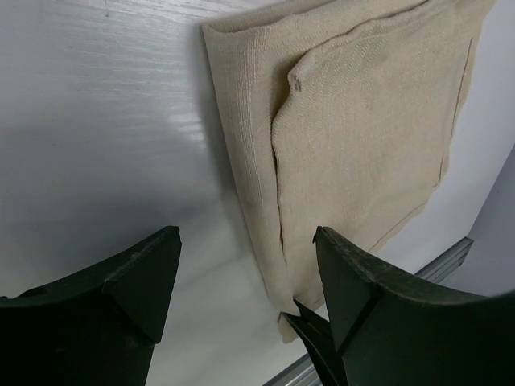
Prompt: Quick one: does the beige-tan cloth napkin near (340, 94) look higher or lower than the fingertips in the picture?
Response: higher

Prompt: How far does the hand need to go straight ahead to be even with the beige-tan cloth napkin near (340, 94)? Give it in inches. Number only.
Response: 3.1

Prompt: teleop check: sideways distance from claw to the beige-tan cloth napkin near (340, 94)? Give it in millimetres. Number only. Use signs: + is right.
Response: 53

